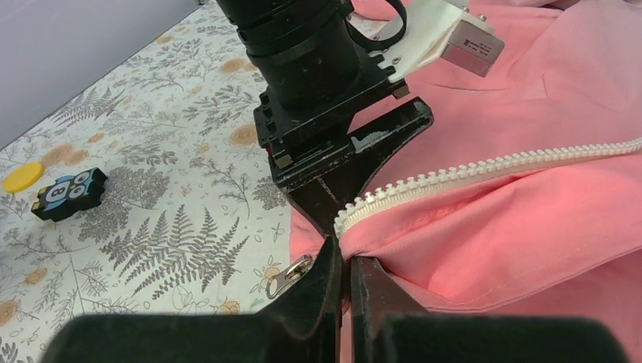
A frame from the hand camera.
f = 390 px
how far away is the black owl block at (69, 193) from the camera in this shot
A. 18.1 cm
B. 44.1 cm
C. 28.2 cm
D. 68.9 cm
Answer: B
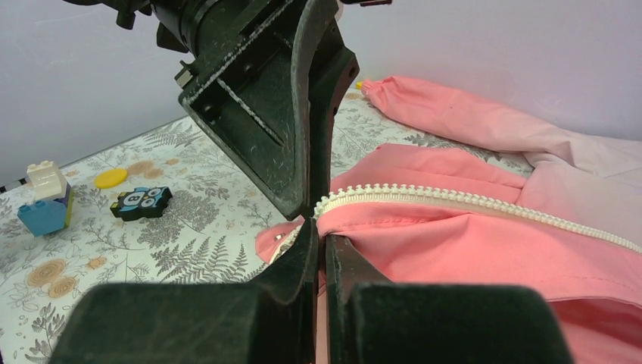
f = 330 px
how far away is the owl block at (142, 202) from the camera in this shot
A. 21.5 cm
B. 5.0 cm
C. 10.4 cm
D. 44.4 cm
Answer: D
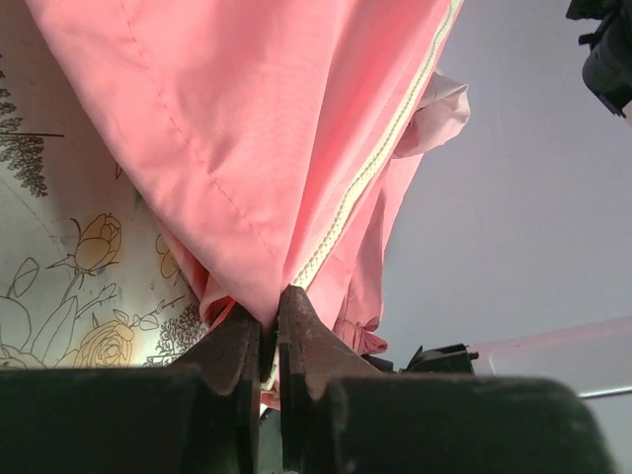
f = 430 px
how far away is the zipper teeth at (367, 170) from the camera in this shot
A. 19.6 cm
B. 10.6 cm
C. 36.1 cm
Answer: A
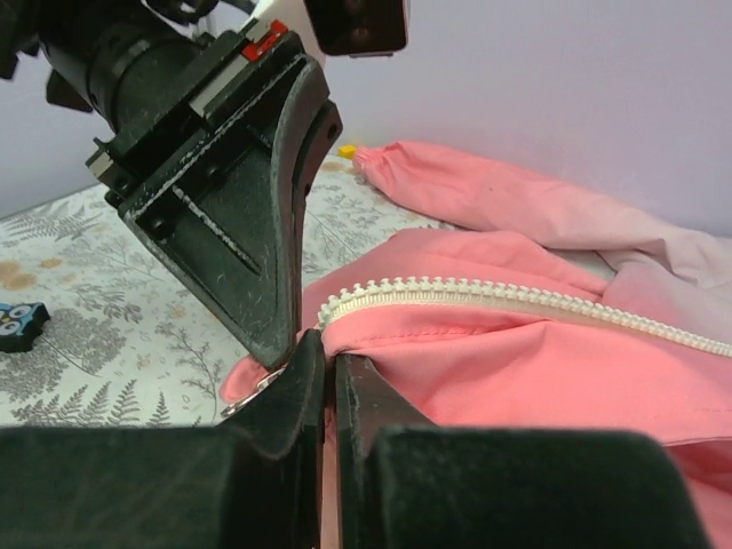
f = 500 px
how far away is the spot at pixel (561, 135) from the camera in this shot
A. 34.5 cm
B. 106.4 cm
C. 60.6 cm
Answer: C
